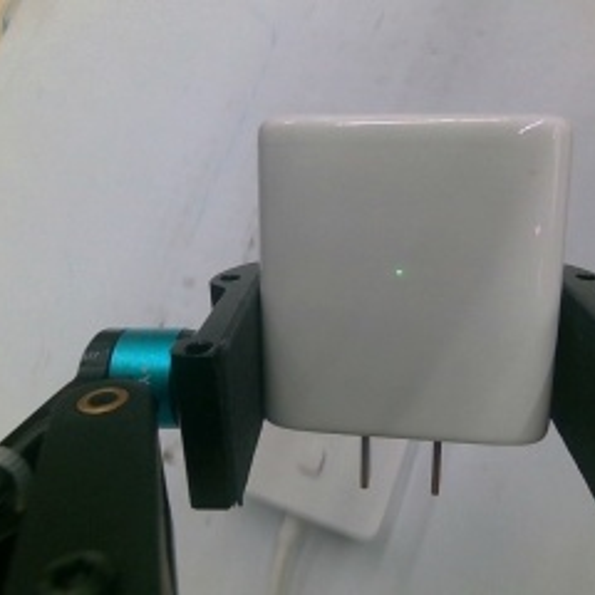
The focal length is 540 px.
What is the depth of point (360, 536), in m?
0.262
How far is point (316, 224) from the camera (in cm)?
9.0
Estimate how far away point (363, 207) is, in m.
0.089
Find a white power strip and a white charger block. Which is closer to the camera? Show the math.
White power strip: pixel (308, 464), depth ≈ 27.1 cm
White charger block: pixel (415, 202), depth ≈ 8.7 cm
Compare the depths: 8.7 < 27.1
Closer to the camera: white charger block
